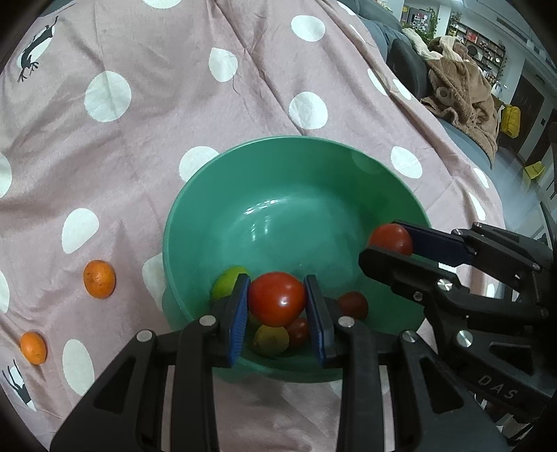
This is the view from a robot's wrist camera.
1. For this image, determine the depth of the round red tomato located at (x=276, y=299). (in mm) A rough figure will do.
Roughly 96mm from the viewpoint.
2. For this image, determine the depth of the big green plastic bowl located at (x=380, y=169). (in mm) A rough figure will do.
Roughly 180mm from the viewpoint.
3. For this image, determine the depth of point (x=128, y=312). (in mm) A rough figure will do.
Roughly 161mm from the viewpoint.
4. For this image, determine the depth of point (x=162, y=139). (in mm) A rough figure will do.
Roughly 253mm from the viewpoint.
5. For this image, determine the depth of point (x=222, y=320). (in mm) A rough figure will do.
Roughly 77mm from the viewpoint.
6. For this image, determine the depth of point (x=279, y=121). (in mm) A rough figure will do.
Roughly 312mm from the viewpoint.
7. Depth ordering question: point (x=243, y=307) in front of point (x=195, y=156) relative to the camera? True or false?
True.
